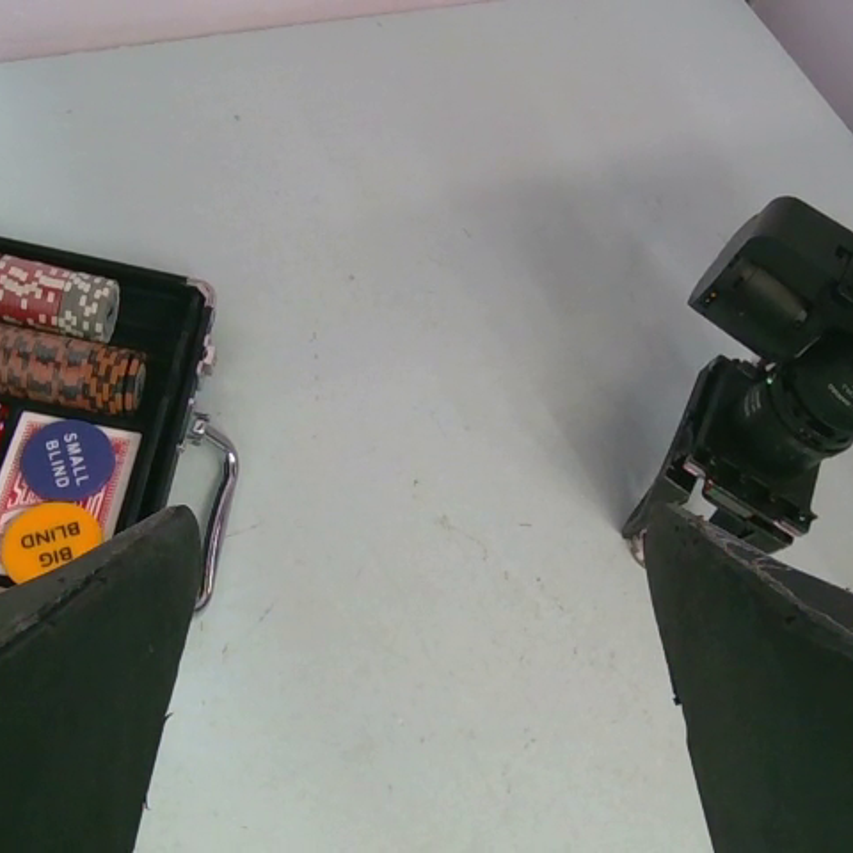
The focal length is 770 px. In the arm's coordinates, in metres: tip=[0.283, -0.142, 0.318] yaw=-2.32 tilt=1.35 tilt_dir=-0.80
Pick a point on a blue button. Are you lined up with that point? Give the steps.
Blue button: pixel (66, 457)
Where the gripper would land, going straight down: (287, 707)
Gap right in the picture ≈ -0.131 m
Gap up in the picture ≈ 0.121 m
Picture right, in the arm's axes = (cos(yaw), sin(yaw)) = (cos(-2.32), sin(-2.32)) = (-0.681, -0.732)
Picture up, in the arm's axes = (-sin(yaw), cos(yaw)) = (0.732, -0.681)
Move = gap right × picture right + gap up × picture up = -0.131 × (-0.681, -0.732) + 0.121 × (0.732, -0.681) = (0.178, 0.013) m
Goal = tip + move = (0.283, -0.142) + (0.178, 0.013) = (0.461, -0.129) m
Length of the move = √(0.178² + 0.013²) = 0.178 m
Lined up (within 0.02 m)? 0.178 ≥ 0.02, so no
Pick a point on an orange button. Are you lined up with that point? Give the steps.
Orange button: pixel (50, 530)
Where the gripper would land, going straight down: (287, 707)
Gap right in the picture ≈ -0.132 m
Gap up in the picture ≈ 0.080 m
Picture right, in the arm's axes = (cos(yaw), sin(yaw)) = (cos(-2.32), sin(-2.32)) = (-0.681, -0.732)
Picture up, in the arm's axes = (-sin(yaw), cos(yaw)) = (0.732, -0.681)
Move = gap right × picture right + gap up × picture up = -0.132 × (-0.681, -0.732) + 0.080 × (0.732, -0.681) = (0.148, 0.042) m
Goal = tip + move = (0.283, -0.142) + (0.148, 0.042) = (0.431, -0.100) m
Length of the move = √(0.148² + 0.042²) = 0.154 m
Lined up (within 0.02 m)? 0.154 ≥ 0.02, so no
